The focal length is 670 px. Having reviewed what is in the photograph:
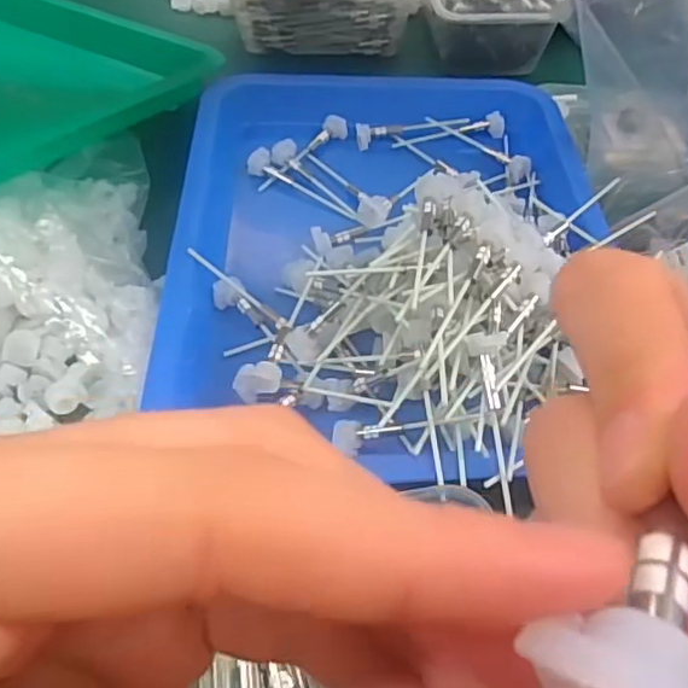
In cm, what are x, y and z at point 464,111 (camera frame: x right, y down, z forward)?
(9.4, -18.2, 51.0)

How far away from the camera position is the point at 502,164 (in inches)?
18.79

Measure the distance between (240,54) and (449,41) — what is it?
0.613ft

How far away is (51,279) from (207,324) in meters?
0.088

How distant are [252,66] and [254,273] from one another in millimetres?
270

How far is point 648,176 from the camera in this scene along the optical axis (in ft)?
1.443

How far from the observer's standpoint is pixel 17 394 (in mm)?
362

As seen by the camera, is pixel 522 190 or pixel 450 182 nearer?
pixel 450 182

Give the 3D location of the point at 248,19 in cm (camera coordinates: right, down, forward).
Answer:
(-8.1, -27.9, 57.1)

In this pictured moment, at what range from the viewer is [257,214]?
0.455 meters

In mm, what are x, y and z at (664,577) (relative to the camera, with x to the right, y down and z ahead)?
(36, 26, 74)

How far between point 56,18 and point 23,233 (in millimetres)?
296

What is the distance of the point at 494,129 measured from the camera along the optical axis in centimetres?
50.1

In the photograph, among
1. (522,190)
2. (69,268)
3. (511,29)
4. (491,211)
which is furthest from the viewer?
(511,29)

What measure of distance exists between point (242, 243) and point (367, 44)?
0.265 metres

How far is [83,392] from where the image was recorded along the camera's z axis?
14.39 inches

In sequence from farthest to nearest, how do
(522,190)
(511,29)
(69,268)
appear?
1. (511,29)
2. (522,190)
3. (69,268)

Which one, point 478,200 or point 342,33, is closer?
point 478,200

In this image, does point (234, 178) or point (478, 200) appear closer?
point (478, 200)

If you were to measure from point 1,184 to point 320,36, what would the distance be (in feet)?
0.966

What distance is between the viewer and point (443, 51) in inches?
23.29

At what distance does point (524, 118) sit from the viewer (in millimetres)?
489

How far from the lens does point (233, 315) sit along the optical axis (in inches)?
15.82
